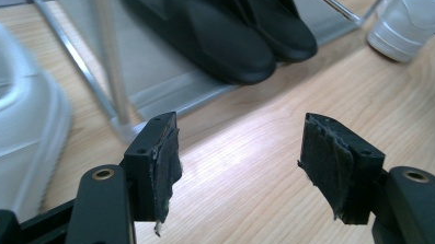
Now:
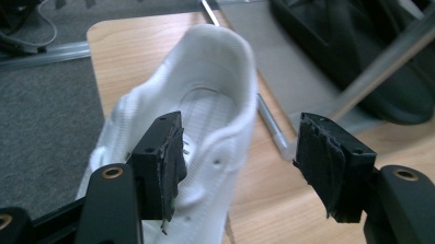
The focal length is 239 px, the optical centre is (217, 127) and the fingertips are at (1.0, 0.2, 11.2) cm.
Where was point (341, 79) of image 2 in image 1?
[186, 51]
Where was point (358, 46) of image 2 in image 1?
[194, 14]
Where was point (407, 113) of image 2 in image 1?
[251, 73]
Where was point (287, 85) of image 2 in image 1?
[132, 67]
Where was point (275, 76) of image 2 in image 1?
[118, 59]
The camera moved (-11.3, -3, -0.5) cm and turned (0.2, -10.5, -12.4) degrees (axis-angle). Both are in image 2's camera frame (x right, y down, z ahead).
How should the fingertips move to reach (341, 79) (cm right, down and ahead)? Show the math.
In image 1: (186, 51)
Lens distortion: small
Corrected for the turn = (186, 51) rotated by (-0.2, 10.5, 12.4) degrees = (247, 52)
Shift in x = 247 - 341 = -94 px
Pixels from centre = 247 - 217 = 30 px
Depth = (focal length * move right - pixels from centre * move ahead) / shift = (239 * (-11.3) - 30 * (-0.5)) / (-94) = (-2700.7 - (-15)) / (-94) = -2685.7 / (-94) = 28.6 cm
Right of the camera = (x - centre x) * depth / focal length = (341 - 217) * 28.6 / 239 = 14.8 cm
Down from the camera = (y - centre y) * depth / focal length = (79 - 127) * 28.6 / 239 = -5.7 cm
From the fingertips = (right, down, depth) - fingertips = (14.8, -5.7, 28.6) - (1.0, 0.2, 11.2) = (13.8, -5.9, 17.4) cm
Is that point where the fingertips would close? no
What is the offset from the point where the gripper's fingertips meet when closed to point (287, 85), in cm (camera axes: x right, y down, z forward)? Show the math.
In image 1: (132, 67)
Lens distortion: small
Corrected for the turn = (132, 67) rotated by (-0.2, 10.5, 12.4) degrees = (192, 59)
Shift in x = 192 - 287 = -95 px
Pixels from centre = 192 - 217 = -25 px
Depth = (focal length * move right - pixels from centre * move ahead) / shift = (239 * (-11.3) - (-25) * (-0.5)) / (-95) = (-2700.7 - 12.5) / (-95) = -2713.2 / (-95) = 28.6 cm
Right of the camera = (x - centre x) * depth / focal length = (287 - 217) * 28.6 / 239 = 8.4 cm
Down from the camera = (y - centre y) * depth / focal length = (85 - 127) * 28.6 / 239 = -5.0 cm
From the fingertips = (right, down, depth) - fingertips = (8.4, -5.0, 28.6) - (1.0, 0.2, 11.2) = (7.4, -5.2, 17.4) cm
Is that point where the fingertips would close? no
